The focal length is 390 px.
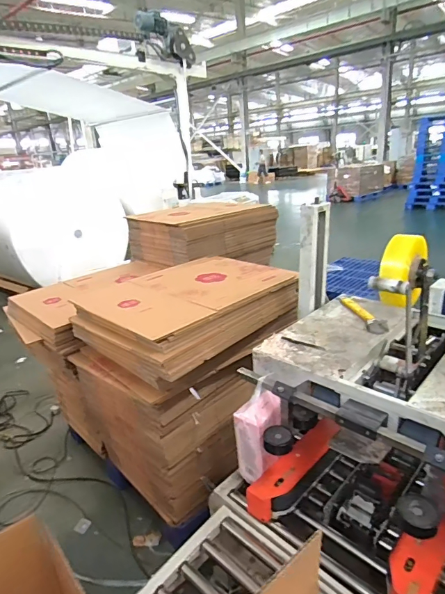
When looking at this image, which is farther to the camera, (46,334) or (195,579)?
(46,334)

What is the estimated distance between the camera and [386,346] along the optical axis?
107.2cm

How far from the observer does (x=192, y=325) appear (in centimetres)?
114.2

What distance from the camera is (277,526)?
1031 mm

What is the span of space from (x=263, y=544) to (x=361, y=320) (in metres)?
0.675

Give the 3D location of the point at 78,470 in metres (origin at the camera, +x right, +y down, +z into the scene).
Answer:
(-0.684, 0.827, 1.865)

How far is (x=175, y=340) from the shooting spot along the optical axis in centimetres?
109.9

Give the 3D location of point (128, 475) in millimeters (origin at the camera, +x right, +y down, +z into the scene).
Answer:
(-382, 723, 1586)

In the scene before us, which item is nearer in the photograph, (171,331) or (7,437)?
(171,331)

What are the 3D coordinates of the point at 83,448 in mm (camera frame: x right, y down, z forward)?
(-717, 782, 2023)

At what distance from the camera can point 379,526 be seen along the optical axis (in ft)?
3.309

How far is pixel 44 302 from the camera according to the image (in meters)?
1.670

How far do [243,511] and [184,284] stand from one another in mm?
767

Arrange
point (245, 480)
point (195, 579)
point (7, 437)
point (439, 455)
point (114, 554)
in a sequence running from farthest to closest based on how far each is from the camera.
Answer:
point (7, 437), point (114, 554), point (245, 480), point (195, 579), point (439, 455)

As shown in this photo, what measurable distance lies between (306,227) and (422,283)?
440mm

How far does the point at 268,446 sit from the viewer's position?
96.5cm

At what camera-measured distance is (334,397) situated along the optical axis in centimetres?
95.1

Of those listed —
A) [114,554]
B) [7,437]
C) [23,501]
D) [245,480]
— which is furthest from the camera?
[7,437]

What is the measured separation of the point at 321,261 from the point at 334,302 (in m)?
0.157

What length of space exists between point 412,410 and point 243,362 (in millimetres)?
645

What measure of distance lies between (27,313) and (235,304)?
0.889 meters

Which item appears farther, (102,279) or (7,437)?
(7,437)

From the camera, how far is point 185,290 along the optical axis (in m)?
1.390
